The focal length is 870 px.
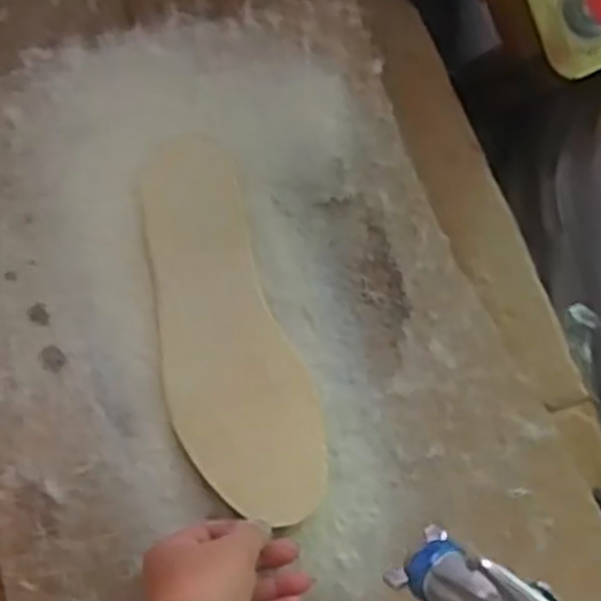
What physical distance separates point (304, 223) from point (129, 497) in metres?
0.222

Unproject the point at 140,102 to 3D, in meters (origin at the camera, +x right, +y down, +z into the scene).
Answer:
(-0.112, -0.136, 0.617)

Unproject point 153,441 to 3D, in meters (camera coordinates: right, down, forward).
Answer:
(-0.096, 0.092, 0.555)

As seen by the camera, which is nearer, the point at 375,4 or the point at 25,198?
the point at 25,198

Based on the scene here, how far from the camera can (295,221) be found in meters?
0.610

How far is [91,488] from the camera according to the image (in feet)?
1.776

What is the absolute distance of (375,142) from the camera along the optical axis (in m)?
0.642

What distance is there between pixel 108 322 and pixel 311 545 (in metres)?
0.198

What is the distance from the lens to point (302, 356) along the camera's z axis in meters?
0.581

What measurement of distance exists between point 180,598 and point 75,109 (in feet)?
1.143

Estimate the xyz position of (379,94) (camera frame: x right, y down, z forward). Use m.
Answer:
(0.056, -0.147, 0.653)

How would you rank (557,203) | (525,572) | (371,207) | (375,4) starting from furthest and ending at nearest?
(557,203), (375,4), (371,207), (525,572)

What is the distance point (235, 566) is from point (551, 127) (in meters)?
0.545

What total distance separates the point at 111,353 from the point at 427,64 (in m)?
0.328

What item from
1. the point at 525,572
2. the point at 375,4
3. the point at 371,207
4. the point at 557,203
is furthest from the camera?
the point at 557,203

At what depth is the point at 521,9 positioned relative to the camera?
0.669 m

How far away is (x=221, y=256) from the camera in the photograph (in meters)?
0.591

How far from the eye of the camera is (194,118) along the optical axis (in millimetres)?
620

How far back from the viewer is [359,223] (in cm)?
62.0

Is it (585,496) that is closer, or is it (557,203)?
(585,496)

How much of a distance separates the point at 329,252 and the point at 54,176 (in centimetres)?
19.6

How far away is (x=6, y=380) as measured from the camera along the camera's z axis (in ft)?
1.819

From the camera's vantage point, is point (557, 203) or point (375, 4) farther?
point (557, 203)
